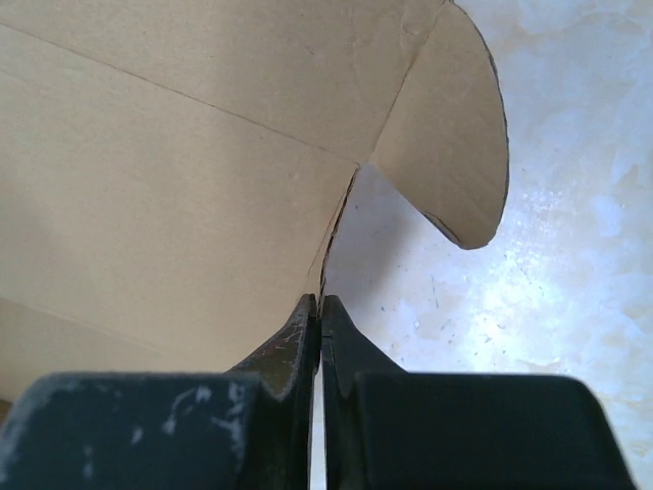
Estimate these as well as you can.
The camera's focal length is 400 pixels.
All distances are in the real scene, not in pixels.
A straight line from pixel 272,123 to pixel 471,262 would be 6.1 in long.
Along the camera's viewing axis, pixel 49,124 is 8.2 in out.
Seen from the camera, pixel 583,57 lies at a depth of 8.2 in.
